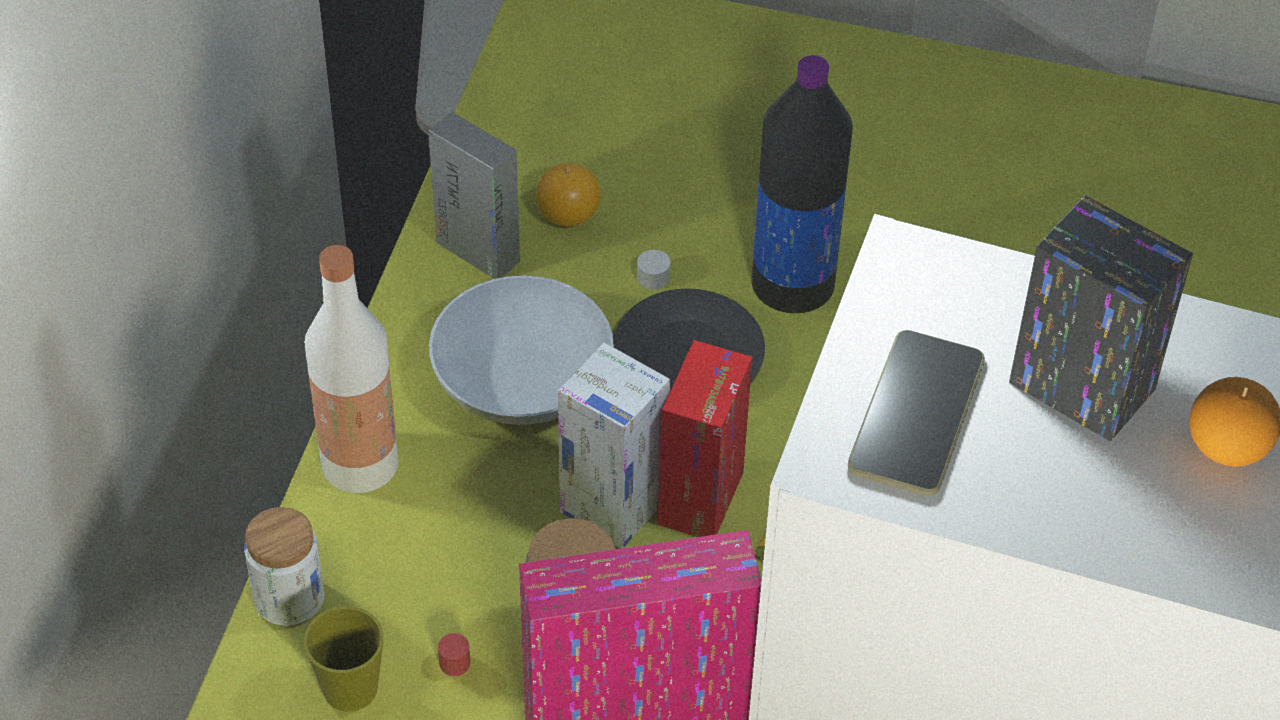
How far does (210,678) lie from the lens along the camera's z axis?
2292 mm

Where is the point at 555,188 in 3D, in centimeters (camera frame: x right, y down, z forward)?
(-8.9, -18.0, 261.8)

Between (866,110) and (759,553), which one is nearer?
(759,553)

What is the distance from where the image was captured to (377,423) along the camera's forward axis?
236.3cm

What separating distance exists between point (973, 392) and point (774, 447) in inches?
21.82

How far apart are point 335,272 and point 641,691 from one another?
46.2cm

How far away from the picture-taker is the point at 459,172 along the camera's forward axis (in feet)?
8.284

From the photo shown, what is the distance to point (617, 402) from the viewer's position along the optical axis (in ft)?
7.432

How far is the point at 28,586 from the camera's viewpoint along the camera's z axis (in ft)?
8.344

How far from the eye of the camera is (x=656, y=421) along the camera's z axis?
2.307 metres

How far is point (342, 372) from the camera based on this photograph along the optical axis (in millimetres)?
2289

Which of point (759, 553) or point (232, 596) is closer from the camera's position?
point (759, 553)

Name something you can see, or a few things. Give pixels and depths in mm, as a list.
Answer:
- phone (916, 412): 1923 mm
- cylinder (653, 269): 2592 mm

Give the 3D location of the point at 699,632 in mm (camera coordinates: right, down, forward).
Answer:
(49, 226, 2065)

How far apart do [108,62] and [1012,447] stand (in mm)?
1046

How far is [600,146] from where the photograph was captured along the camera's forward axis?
8.987ft

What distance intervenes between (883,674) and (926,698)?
4.1 centimetres

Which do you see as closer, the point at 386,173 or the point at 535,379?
the point at 535,379
